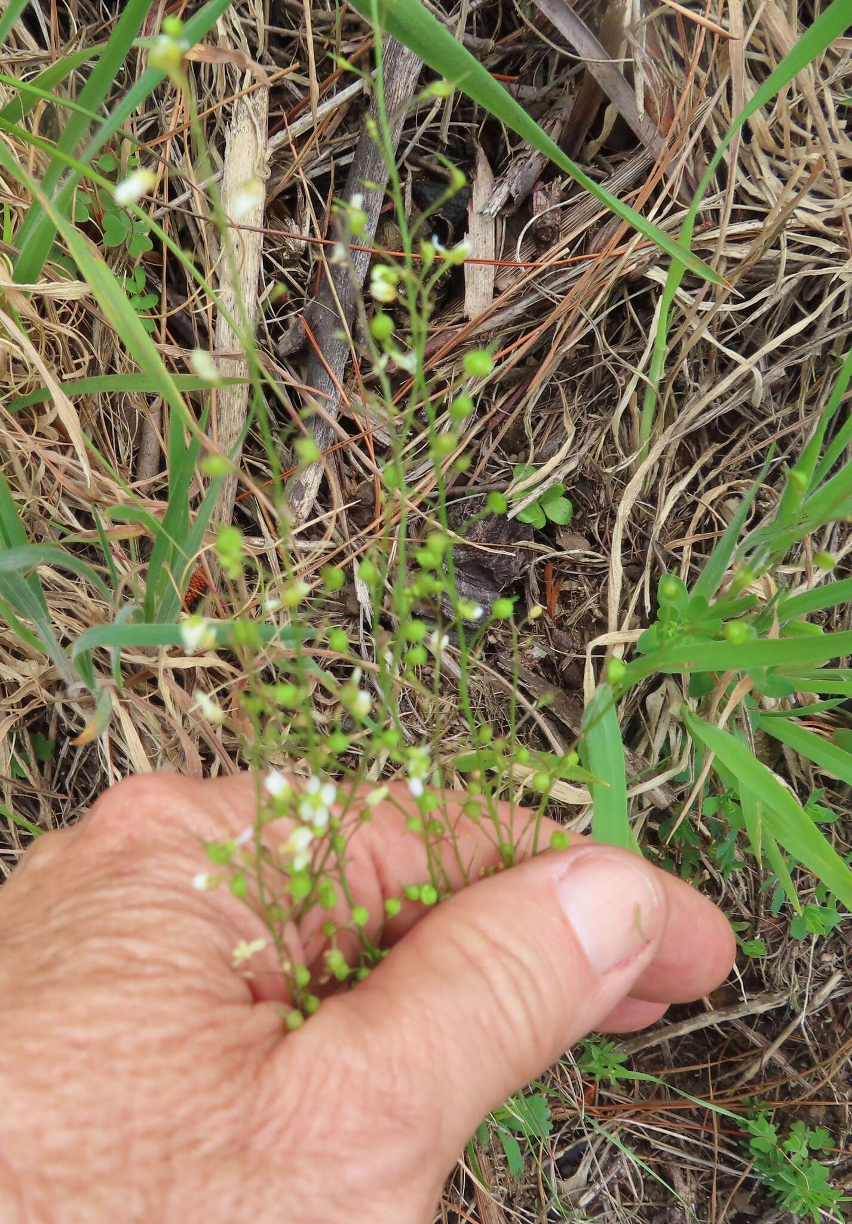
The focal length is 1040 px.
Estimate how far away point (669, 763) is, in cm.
31.3
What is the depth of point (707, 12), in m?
0.29
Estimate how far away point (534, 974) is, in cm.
21.2
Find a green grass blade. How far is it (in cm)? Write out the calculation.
Location: (119, 387)
Edges: (6, 404), (246, 377)
Size in the image = √((246 - 6)² + (404 - 377)²) = 242 px
True size ≈ 5.9 cm
Depth = focal length × true size / size in the image = 1040 × 5.9 / 242 = 25.4 cm
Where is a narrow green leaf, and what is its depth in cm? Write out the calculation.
Location: (174, 635)
Edges: (76, 640), (313, 633)
Size in the image = √((313 - 76)² + (640 - 633)²) = 237 px
True size ≈ 5.1 cm
Depth = focal length × true size / size in the image = 1040 × 5.1 / 237 = 22.4 cm
